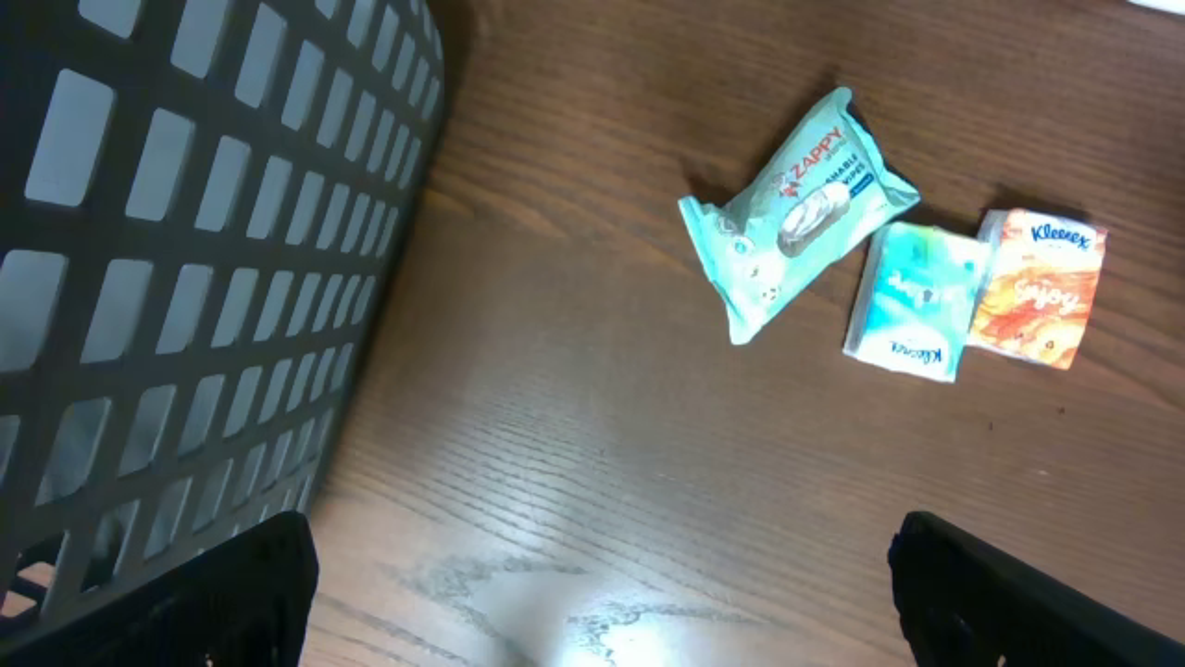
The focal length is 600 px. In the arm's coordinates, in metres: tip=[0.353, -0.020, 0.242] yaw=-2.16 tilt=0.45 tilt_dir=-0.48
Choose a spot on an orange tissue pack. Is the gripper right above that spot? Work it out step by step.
Orange tissue pack: at (1047, 265)
Where the gripper would land: (617, 390)
Offset right in the picture: about 0.213 m
Offset up in the picture: about 0.069 m
Picture right, in the arm's axes = (cos(yaw), sin(yaw)) = (cos(-2.16), sin(-2.16)) = (-0.556, -0.831)
Picture up, in the arm's axes = (-sin(yaw), cos(yaw)) = (0.831, -0.556)
Move = offset right * picture right + offset up * picture up = 0.213 * (-0.556, -0.831) + 0.069 * (0.831, -0.556) = (-0.061, -0.215) m
Goal = tip + move = (0.353, -0.020) + (-0.061, -0.215) = (0.292, -0.235) m
Length of the move = sqrt((-0.061)^2 + (-0.215)^2) = 0.223 m
Lined up (within 0.02 m)? 0.223 >= 0.02, so no
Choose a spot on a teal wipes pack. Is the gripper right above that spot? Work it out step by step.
Teal wipes pack: at (824, 195)
Where the gripper would land: (617, 390)
Offset right in the picture: about 0.102 m
Offset up in the picture: about 0.102 m
Picture right, in the arm's axes = (cos(yaw), sin(yaw)) = (cos(-2.16), sin(-2.16)) = (-0.556, -0.831)
Picture up, in the arm's axes = (-sin(yaw), cos(yaw)) = (0.831, -0.556)
Move = offset right * picture right + offset up * picture up = 0.102 * (-0.556, -0.831) + 0.102 * (0.831, -0.556) = (0.028, -0.141) m
Goal = tip + move = (0.353, -0.020) + (0.028, -0.141) = (0.381, -0.161) m
Length of the move = sqrt(0.028^2 + (-0.141)^2) = 0.144 m
Lined up (within 0.02 m)? 0.144 >= 0.02, so no
